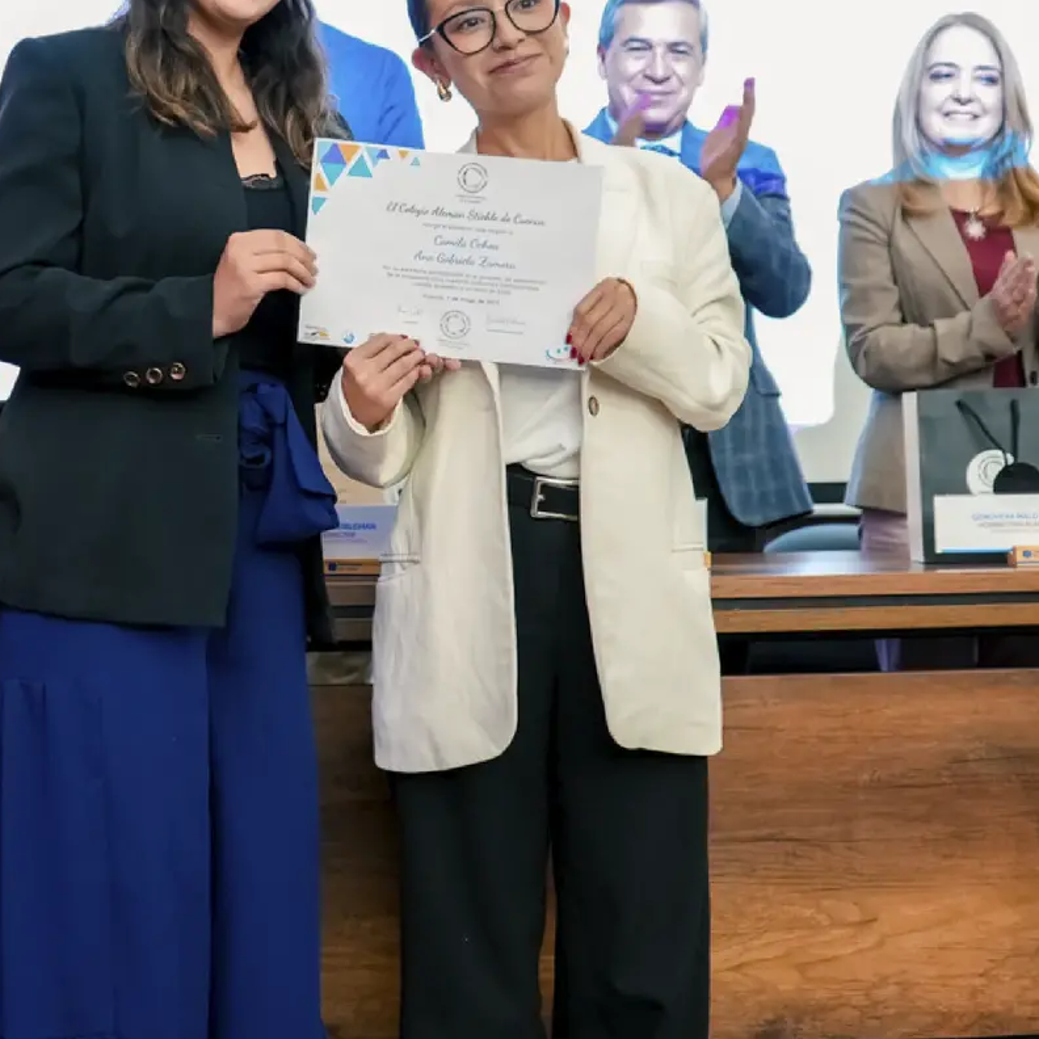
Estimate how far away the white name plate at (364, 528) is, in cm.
236.7
